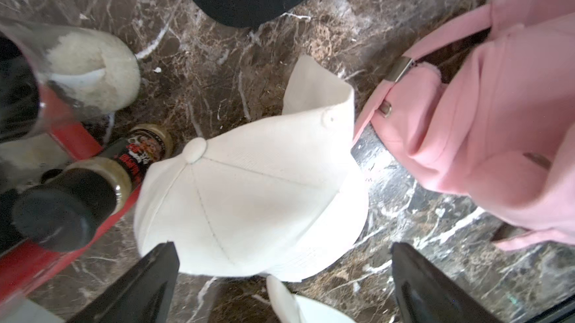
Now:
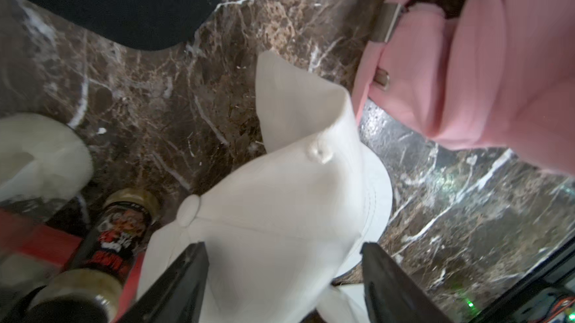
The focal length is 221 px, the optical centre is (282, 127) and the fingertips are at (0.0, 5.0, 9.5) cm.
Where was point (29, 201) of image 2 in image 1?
[76, 101]
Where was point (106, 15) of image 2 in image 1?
out of view
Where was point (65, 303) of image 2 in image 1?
[95, 175]
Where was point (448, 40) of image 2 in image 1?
[439, 96]
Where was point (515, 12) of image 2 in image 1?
[485, 88]
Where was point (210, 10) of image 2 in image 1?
[278, 14]
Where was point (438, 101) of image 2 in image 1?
[422, 132]
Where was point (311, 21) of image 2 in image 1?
[345, 50]
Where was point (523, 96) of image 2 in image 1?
[483, 153]
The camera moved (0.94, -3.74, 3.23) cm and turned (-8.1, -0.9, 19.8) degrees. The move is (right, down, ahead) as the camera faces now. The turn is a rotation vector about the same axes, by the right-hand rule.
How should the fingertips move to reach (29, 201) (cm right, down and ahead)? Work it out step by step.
Same point in image 1: (76, 101)
Lens distortion: small, but non-square pixels can throw off triangulation
Depth ≈ 13.9 cm
Right of the camera ≈ -16.0 cm
Down from the camera ≈ 4.4 cm
From the fingertips = (right, down, depth) - fingertips = (-16.0, 4.4, 13.9) - (0.0, 5.0, 9.5) = (-16.0, -0.6, 4.4) cm
Between the fingers? no
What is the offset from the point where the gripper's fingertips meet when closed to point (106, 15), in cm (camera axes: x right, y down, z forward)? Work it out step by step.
Same point in image 1: out of view, so can't triangulate
Depth ≈ 12.3 cm
Right of the camera ≈ -9.9 cm
Down from the camera ≈ -5.9 cm
From the fingertips = (right, down, depth) - fingertips = (-9.9, -5.9, 12.3) - (0.0, 5.0, 9.5) = (-9.9, -10.9, 2.8) cm
Between the fingers? no
